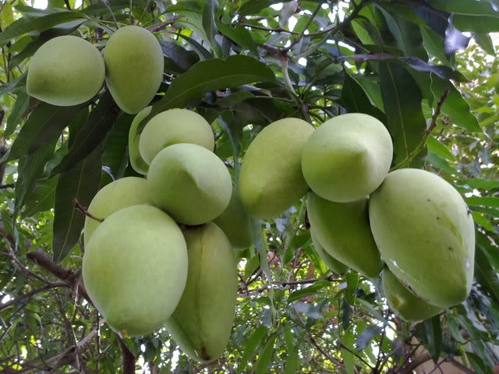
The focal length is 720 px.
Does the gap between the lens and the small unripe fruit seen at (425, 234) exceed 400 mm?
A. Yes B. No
A

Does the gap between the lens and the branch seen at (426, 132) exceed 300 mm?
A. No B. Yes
B

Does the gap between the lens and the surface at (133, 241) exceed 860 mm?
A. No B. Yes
A

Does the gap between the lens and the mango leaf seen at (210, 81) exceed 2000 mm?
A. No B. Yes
A

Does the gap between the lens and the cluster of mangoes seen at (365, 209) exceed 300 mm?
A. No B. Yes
B

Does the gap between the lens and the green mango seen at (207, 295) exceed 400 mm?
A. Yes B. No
A

